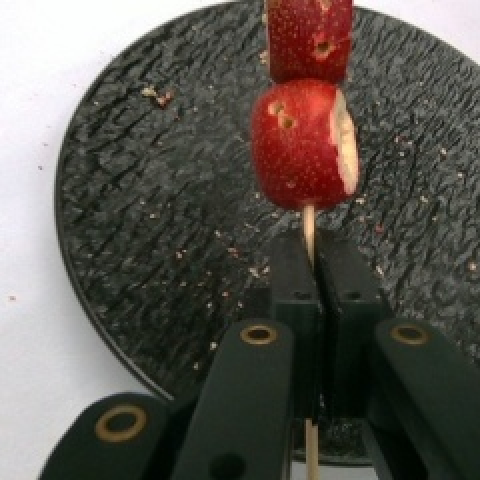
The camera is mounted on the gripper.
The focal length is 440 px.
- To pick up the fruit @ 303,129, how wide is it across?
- I'd put it at 2.2 cm.
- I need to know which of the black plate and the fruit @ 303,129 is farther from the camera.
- The black plate, by depth.
